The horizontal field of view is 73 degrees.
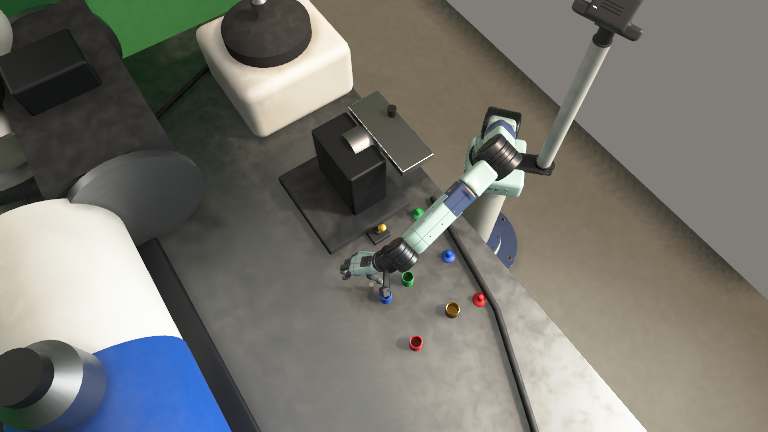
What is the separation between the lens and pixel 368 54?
10.643 ft

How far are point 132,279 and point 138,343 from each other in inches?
8.46

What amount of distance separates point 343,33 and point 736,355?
9.118 ft

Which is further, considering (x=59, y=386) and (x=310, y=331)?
(x=310, y=331)

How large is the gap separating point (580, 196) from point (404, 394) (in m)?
1.681

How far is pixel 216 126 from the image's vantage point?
6.668 feet

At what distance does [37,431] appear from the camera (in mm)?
1055

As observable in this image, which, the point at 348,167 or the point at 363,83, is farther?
the point at 363,83

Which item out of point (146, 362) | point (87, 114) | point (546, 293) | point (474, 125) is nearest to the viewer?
point (146, 362)

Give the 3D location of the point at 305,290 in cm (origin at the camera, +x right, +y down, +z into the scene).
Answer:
(-26.1, 24.7, 172.0)

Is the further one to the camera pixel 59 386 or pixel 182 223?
pixel 182 223

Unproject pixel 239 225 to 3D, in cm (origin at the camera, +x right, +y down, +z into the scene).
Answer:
(-51.1, 3.4, 183.2)

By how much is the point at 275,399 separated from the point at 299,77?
1.083 meters

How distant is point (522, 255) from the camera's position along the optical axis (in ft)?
8.568

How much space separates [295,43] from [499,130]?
78.8 centimetres

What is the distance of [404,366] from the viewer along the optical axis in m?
1.604

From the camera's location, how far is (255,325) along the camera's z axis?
5.470 ft

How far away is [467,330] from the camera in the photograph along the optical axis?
65.08 inches

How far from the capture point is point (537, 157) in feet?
6.288

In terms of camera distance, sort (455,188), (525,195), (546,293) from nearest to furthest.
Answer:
(455,188)
(546,293)
(525,195)

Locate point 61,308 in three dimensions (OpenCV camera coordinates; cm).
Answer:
(-77.9, 22.3, 125.0)

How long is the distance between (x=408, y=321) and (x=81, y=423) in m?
0.922

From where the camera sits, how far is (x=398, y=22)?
336.9cm
